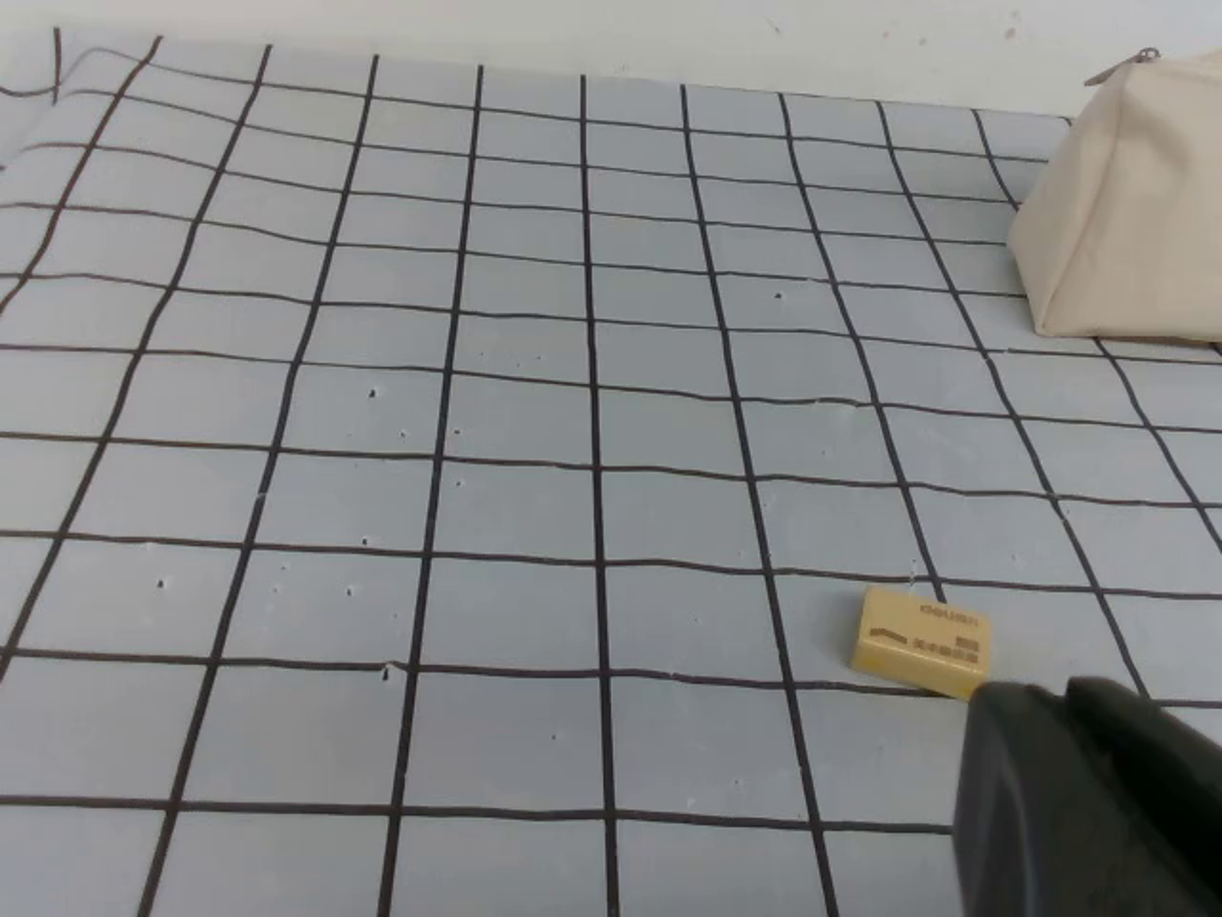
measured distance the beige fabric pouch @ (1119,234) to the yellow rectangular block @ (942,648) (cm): 18.9
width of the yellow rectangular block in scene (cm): 2.2
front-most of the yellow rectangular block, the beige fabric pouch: yellow rectangular block
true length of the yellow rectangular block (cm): 3.3
